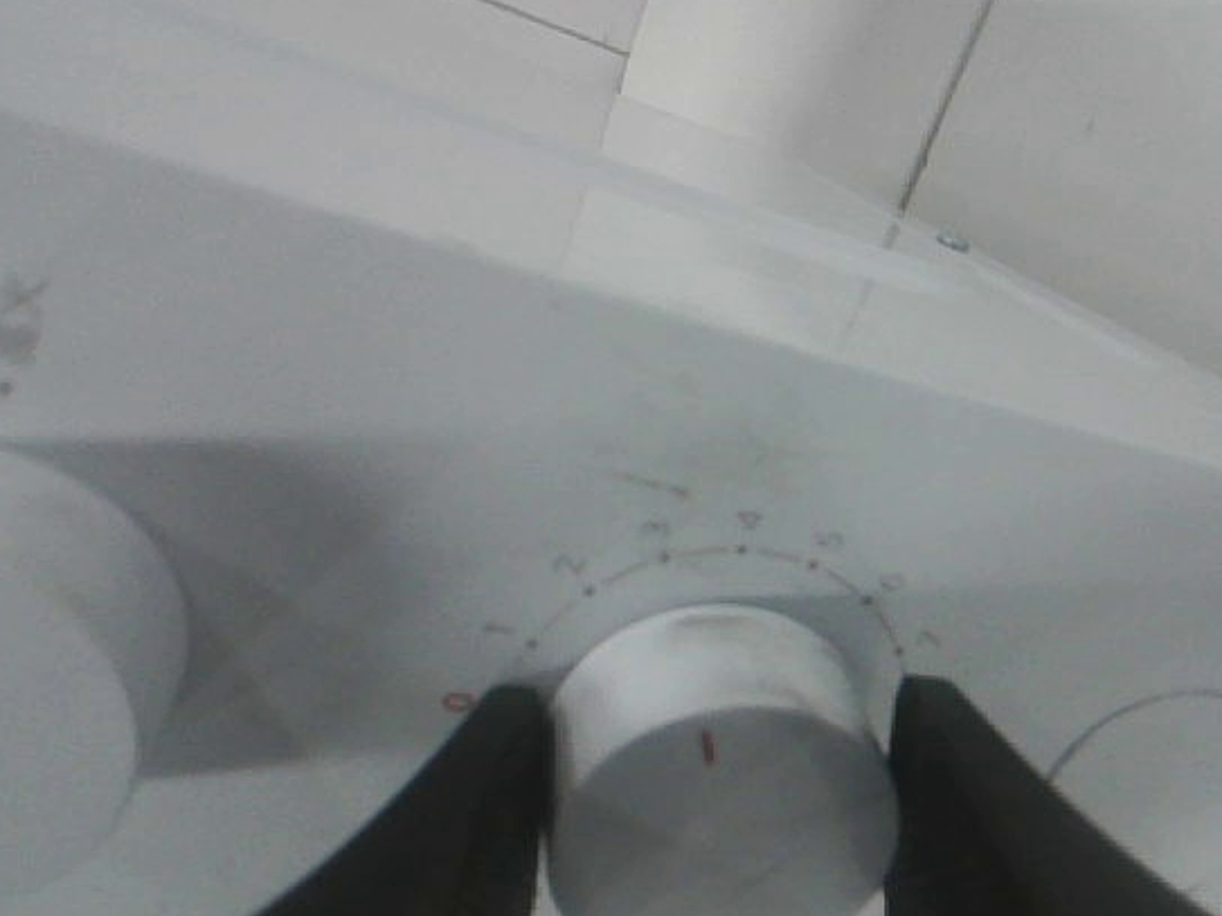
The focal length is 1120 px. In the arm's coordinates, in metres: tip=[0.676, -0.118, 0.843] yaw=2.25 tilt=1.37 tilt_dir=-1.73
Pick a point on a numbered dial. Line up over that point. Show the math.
Numbered dial: pixel (714, 804)
Going straight down, the gripper lands at: (1167, 806)
Gap right in the picture ≈ 0.018 m, ignoring height (the point only appears left of the landing spot because of the viewpoint)
Gap up in the picture ≈ -0.007 m
Picture right, in the arm's axes = (cos(yaw), sin(yaw)) = (cos(2.25), sin(2.25)) = (-0.628, 0.778)
Picture up, in the arm's axes = (-sin(yaw), cos(yaw)) = (-0.778, -0.628)
Move = gap right × picture right + gap up × picture up = 0.018 × (-0.628, 0.778) + (-0.007) × (-0.778, -0.628) = (-0.006, 0.018) m
Target = tip + move = (0.676, -0.118) + (-0.006, 0.018) = (0.670, -0.100) m
Distance to move = √((-0.006)² + 0.018²) = 0.019 m
Already lined up (within 0.02 m)? 0.019 < 0.02, so yes
